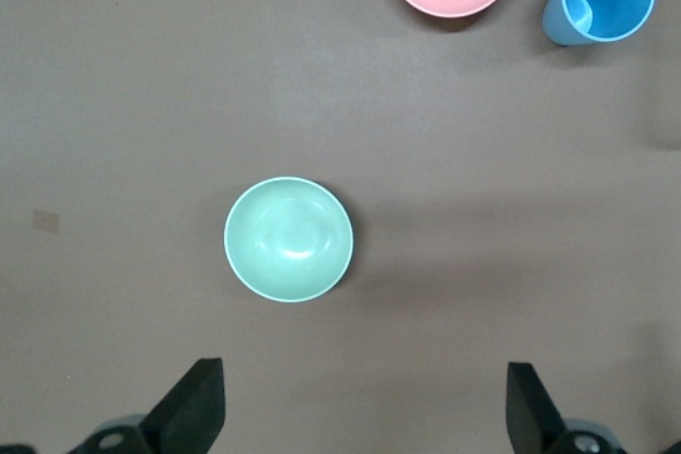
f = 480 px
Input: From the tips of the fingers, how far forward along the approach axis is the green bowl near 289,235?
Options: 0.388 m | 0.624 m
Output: 0.388 m
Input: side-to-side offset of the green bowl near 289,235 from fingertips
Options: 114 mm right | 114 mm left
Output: 114 mm left
